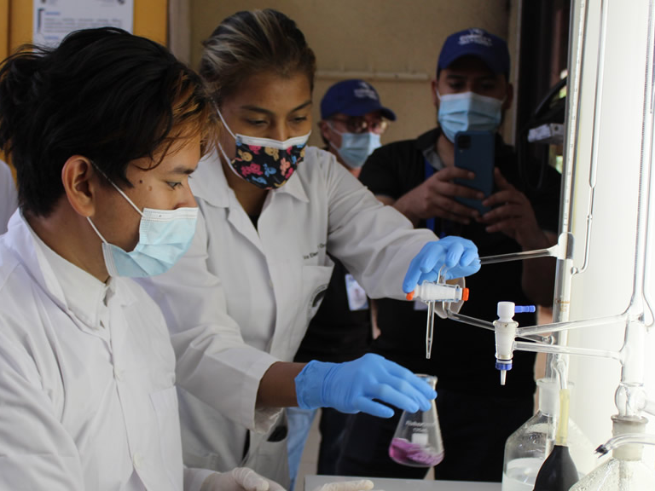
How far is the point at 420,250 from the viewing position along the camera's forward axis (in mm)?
1417

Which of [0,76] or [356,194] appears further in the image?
[356,194]

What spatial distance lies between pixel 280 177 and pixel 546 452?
807 millimetres

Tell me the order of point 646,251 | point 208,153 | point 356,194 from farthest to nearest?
point 356,194, point 208,153, point 646,251

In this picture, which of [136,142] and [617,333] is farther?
[617,333]

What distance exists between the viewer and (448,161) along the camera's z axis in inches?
85.6

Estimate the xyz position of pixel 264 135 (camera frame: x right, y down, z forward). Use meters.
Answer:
(-0.14, -0.24, 1.56)

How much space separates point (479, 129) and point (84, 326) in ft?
4.53

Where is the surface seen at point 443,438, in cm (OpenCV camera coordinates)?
(31, 52, 194)

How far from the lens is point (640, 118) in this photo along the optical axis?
1.23 meters

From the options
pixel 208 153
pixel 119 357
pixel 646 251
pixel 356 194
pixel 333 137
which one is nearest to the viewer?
pixel 646 251

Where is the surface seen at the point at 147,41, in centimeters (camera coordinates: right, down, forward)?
(-29, -33, 111)

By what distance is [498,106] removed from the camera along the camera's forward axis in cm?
211

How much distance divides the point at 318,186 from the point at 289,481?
733 mm

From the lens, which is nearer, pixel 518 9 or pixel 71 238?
pixel 71 238

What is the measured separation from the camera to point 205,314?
1.47m

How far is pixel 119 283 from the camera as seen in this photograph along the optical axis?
4.20 feet

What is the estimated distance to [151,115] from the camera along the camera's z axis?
1.05 m

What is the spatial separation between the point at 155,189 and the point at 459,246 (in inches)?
21.2

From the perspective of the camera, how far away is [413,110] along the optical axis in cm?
374

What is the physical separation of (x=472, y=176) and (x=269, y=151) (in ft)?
2.12

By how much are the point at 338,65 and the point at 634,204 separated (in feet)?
8.69

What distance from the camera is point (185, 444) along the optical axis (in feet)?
5.10
